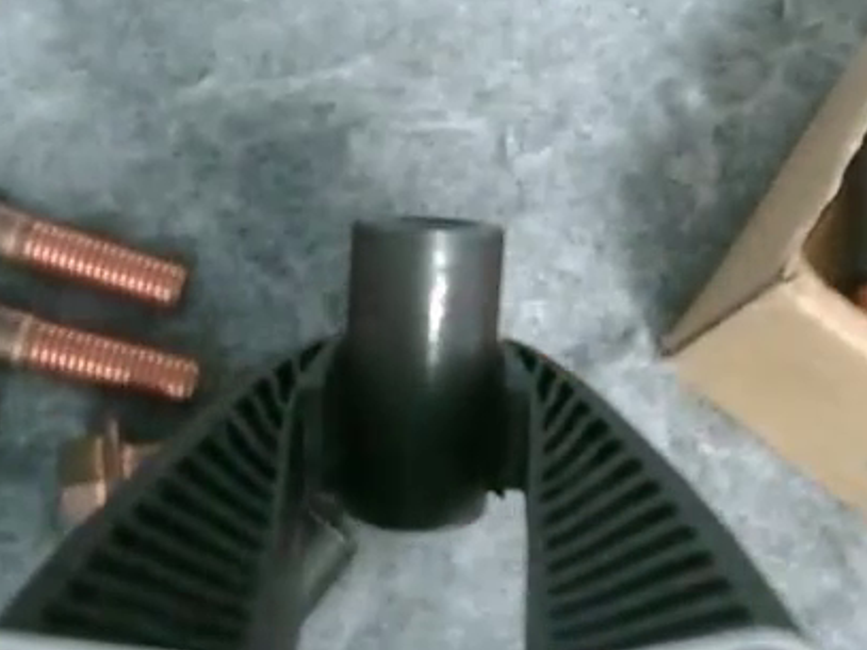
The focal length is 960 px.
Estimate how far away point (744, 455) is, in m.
0.168
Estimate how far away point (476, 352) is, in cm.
11.8
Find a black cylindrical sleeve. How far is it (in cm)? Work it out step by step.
Pixel: (427, 312)
Edge pixels: (331, 372), (503, 372)
Size in the image = 503 - 331 = 172 px
Real size: about 2.2 cm
Depth = focal length * real size / size in the image = 960 * 2.2 / 172 = 12.3 cm
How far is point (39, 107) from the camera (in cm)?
17.3
